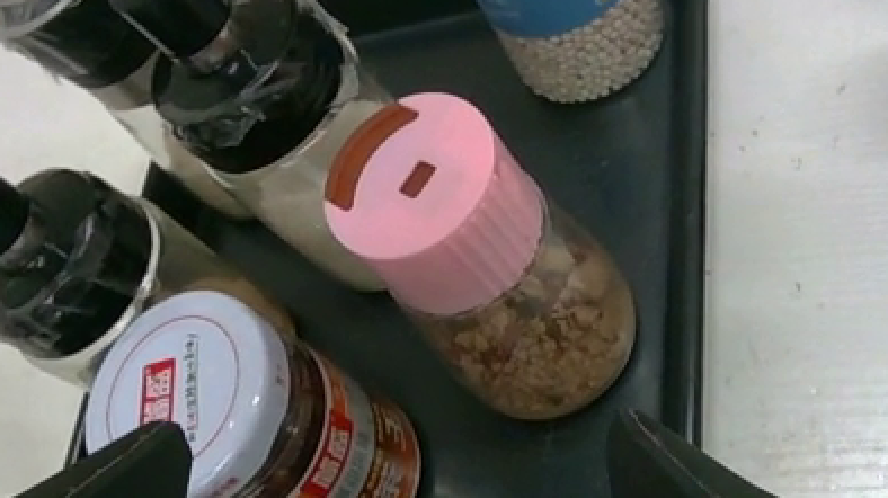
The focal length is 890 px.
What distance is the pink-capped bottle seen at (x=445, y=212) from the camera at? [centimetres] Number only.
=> 20.5
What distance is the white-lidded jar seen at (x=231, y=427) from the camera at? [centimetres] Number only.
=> 22.3
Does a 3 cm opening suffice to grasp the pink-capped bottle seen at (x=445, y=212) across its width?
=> nope
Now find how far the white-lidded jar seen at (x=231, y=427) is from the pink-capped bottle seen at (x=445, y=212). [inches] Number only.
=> 3.0
